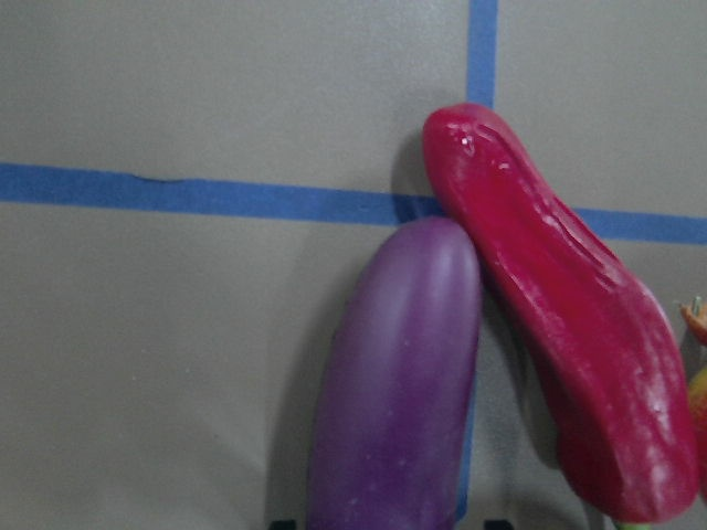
A string stretched from the spot at pixel (577,136) to the spot at pixel (430,303) would measure 3 in.
In the real scene, the spot at pixel (82,374) and the spot at pixel (356,271) are separated by 3 in, point to point.
Subtracting the depth of the spot at pixel (292,282) from that of the spot at pixel (692,112) gives 1 in.
distance from the spot at pixel (55,301) to the spot at pixel (692,112) is roughly 8 in
Looking through the camera, the spot at pixel (55,301) is about 5 in away.
